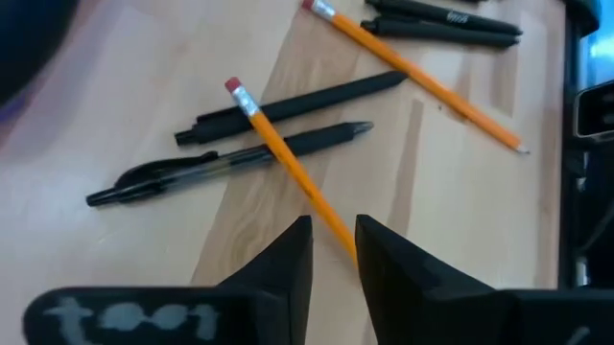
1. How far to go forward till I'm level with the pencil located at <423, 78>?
4.6in
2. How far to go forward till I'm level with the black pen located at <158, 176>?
1.3in
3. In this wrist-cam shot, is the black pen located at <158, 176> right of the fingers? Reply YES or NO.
NO
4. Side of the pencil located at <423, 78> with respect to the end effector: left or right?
right
